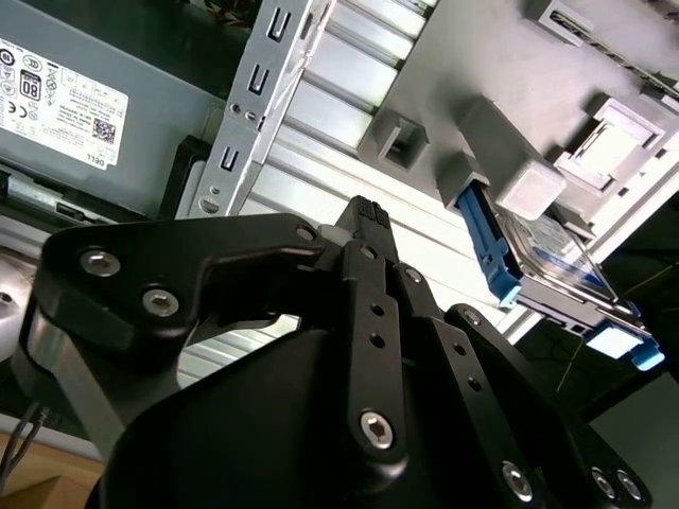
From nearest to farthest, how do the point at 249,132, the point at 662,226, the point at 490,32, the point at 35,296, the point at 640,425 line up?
1. the point at 35,296
2. the point at 249,132
3. the point at 490,32
4. the point at 662,226
5. the point at 640,425

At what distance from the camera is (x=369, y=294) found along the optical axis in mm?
99

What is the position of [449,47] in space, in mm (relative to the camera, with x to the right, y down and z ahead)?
(82, -151, 307)

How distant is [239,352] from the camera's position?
0.499 metres

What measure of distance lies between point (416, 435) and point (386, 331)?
0.071 feet

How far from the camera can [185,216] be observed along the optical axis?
0.207 meters

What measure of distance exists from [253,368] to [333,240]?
0.206 ft

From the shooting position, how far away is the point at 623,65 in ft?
0.987

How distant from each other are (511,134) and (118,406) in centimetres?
24.8

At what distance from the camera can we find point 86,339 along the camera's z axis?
0.228 feet

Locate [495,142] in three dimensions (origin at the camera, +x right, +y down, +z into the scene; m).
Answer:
(0.098, -0.068, 0.260)

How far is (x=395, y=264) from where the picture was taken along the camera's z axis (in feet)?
0.430

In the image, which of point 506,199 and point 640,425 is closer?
point 506,199

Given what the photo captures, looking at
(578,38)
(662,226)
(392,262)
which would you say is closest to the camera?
(392,262)

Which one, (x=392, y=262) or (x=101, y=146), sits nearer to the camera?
(x=392, y=262)

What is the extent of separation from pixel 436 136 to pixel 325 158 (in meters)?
0.096

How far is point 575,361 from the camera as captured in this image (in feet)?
5.250

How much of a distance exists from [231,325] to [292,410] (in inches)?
1.45

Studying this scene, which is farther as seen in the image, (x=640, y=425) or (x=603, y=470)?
(x=640, y=425)

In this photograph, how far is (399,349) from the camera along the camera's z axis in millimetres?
86

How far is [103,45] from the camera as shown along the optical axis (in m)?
0.177

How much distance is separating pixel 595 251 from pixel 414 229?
17.9cm

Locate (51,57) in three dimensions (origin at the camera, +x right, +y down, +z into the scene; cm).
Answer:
(-12.5, -8.5, 18.1)
